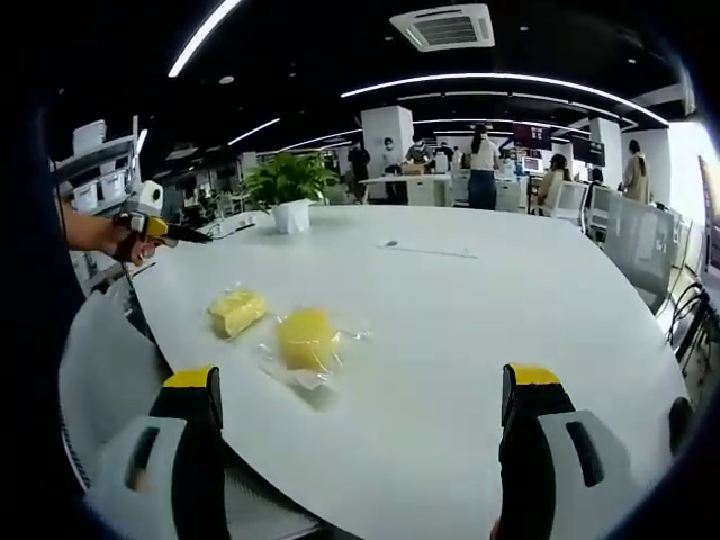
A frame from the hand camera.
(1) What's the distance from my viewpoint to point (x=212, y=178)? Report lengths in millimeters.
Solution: 4868 millimeters
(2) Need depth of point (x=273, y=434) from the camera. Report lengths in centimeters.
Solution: 18.5 centimeters
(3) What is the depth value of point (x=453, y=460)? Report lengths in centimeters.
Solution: 14.3 centimeters
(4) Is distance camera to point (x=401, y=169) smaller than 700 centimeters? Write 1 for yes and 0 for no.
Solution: 1
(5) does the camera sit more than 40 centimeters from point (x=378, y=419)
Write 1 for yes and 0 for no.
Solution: 0
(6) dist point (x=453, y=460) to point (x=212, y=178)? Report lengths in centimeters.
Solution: 657.4 centimeters
